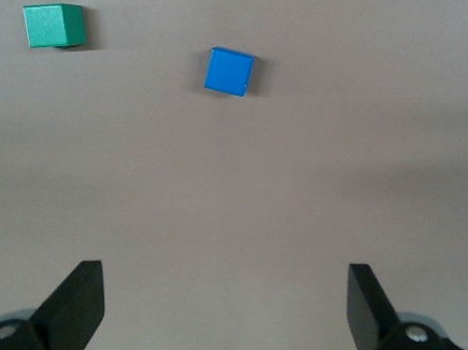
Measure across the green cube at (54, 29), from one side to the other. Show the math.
True size ≈ 4.9 cm
Opposite edges: (52, 4), (56, 46)
Apparent size = sqrt((56 - 52)^2 + (46 - 4)^2) = 42 px
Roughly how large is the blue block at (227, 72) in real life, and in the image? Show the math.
True size ≈ 5.0 cm
Opposite edges: (223, 91), (233, 50)
Apparent size = sqrt((233 - 223)^2 + (91 - 50)^2) = 42 px
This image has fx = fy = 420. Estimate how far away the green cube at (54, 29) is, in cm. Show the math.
Distance from the camera = focal length * true size / apparent size = 420 * 4.9 / 42 = 49.0 cm
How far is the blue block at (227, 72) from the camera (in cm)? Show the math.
Distance from the camera = focal length * true size / apparent size = 420 * 5.0 / 42 = 50.0 cm
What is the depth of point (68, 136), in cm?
57.9
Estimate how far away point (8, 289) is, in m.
0.640
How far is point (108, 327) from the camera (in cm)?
64.7
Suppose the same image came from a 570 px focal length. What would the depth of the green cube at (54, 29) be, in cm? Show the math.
Distance from the camera = focal length * true size / apparent size = 570 * 4.9 / 42 = 66.5 cm
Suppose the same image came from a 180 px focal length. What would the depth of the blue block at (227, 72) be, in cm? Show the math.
Distance from the camera = focal length * true size / apparent size = 180 * 5.0 / 42 = 21.4 cm
